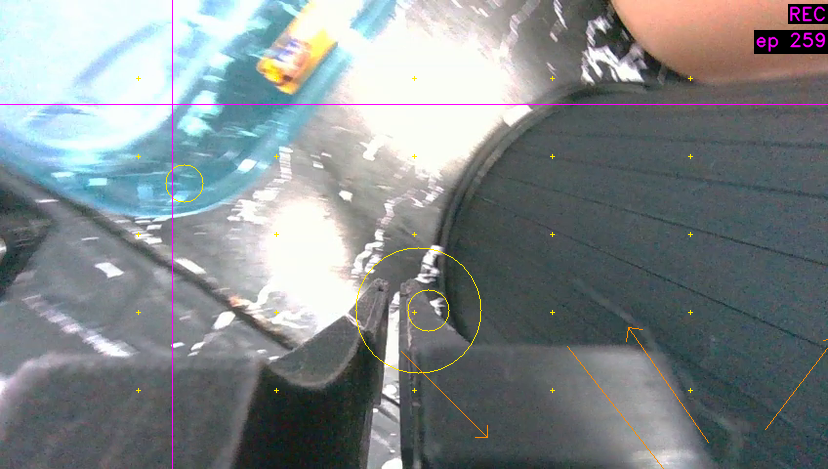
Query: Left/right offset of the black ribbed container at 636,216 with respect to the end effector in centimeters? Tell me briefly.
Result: 7.7 cm right.
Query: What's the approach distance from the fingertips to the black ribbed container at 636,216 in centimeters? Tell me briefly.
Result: Still 0.6 cm.
